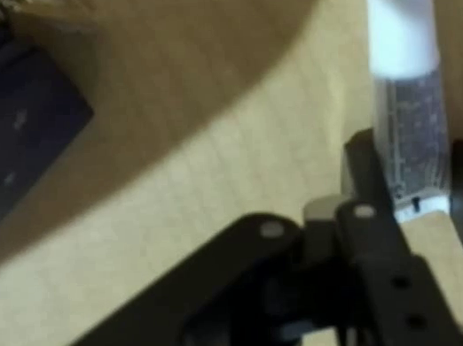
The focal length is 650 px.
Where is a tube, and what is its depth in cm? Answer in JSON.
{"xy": [410, 96], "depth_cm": 15.2}
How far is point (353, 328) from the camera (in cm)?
10.7
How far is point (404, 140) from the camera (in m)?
0.156
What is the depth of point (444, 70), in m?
0.165
